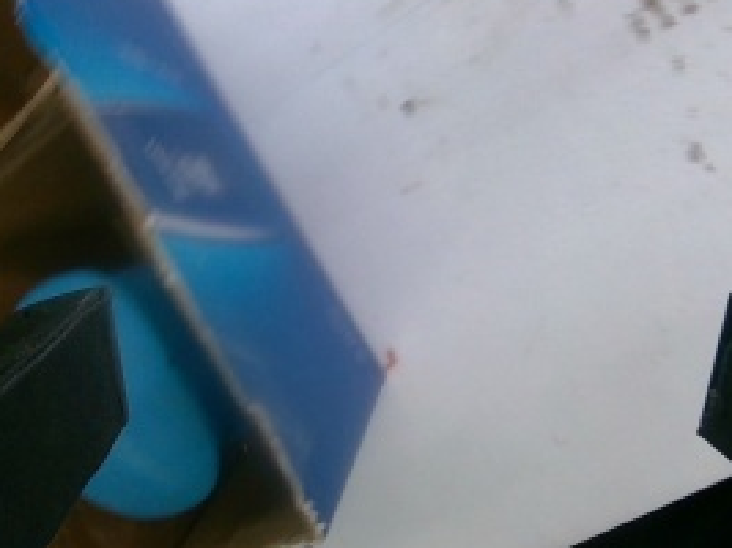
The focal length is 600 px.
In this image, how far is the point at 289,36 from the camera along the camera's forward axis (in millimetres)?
313

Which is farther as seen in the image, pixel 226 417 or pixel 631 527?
pixel 631 527

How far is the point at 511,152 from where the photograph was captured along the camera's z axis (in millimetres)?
308

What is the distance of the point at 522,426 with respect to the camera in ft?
1.08

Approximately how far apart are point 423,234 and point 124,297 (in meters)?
0.18

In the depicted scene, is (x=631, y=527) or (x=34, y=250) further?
(x=631, y=527)

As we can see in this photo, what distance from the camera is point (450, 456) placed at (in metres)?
0.34

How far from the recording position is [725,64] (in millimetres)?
292

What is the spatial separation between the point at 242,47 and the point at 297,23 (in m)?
0.03

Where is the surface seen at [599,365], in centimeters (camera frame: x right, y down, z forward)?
(12.4, 4.9, 31.9)

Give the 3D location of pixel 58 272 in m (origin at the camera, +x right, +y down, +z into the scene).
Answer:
(-0.142, -0.001, 0.270)

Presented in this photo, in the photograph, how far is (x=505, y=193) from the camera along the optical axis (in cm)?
31.2

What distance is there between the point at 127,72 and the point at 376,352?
0.627 ft

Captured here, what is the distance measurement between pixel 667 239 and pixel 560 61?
10.5cm

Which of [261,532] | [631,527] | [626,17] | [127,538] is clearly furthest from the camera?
[631,527]

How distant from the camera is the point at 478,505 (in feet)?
1.11

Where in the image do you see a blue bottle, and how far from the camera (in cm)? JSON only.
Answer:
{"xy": [143, 398], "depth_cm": 16.8}

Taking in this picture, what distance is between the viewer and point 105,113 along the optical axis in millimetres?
173
